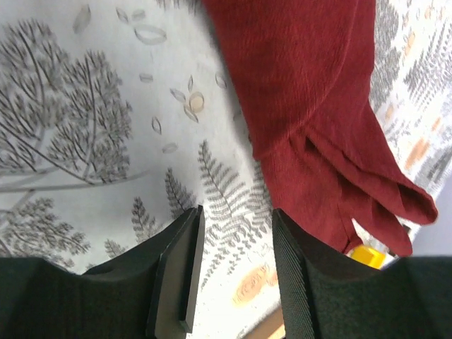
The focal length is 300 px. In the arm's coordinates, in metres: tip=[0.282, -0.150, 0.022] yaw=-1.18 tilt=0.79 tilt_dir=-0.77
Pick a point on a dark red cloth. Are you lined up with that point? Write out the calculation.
Dark red cloth: at (296, 46)
Spot straight below the gripper: (216, 197)
Gap right in the picture ≈ 0.014 m
Gap up in the picture ≈ 0.076 m
Picture right, in the arm's axes = (cos(yaw), sin(yaw)) = (cos(-1.18), sin(-1.18)) = (0.381, -0.925)
Picture up, in the arm's axes = (-sin(yaw), cos(yaw)) = (0.925, 0.381)
Move = gap right × picture right + gap up × picture up = 0.014 × (0.381, -0.925) + 0.076 × (0.925, 0.381) = (0.076, 0.016) m
New position = tip + move = (0.282, -0.150) + (0.076, 0.016) = (0.358, -0.134) m
Length of the move = √(0.076² + 0.016²) = 0.078 m
Lined up (within 0.02 m)? 0.078 ≥ 0.02, so no
